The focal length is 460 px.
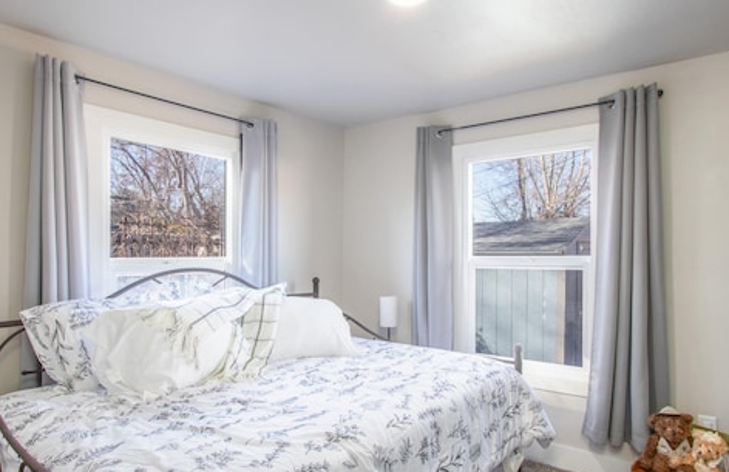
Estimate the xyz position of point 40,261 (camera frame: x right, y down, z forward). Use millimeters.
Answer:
(-1515, 125, 2176)

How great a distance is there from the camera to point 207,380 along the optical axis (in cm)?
207

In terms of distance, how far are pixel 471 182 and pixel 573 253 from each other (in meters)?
0.88

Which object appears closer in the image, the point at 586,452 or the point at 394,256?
the point at 586,452

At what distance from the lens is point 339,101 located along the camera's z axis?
3351mm

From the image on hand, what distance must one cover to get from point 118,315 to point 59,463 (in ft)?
2.54

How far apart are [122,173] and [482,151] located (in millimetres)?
2335

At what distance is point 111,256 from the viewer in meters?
2.58

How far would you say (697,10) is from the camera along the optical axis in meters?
2.09

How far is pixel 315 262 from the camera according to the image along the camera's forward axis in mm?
3810

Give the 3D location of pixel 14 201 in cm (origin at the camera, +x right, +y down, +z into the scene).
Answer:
(-166, -16, 222)

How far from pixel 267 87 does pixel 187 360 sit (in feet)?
6.08

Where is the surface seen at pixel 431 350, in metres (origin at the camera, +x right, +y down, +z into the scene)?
(0.40, 0.69, 2.72)

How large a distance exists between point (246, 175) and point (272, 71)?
0.72m

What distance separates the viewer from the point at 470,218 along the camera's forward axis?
3442 millimetres

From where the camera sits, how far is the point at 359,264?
12.9 ft

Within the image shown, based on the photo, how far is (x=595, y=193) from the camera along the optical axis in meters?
2.91

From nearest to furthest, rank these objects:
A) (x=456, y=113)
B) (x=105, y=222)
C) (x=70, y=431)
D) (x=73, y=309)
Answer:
1. (x=70, y=431)
2. (x=73, y=309)
3. (x=105, y=222)
4. (x=456, y=113)

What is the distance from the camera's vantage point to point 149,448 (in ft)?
4.46

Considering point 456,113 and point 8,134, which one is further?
point 456,113

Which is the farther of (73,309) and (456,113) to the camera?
(456,113)

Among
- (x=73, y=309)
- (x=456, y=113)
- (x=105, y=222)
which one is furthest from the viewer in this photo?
(x=456, y=113)

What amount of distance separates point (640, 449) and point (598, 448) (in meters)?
0.26
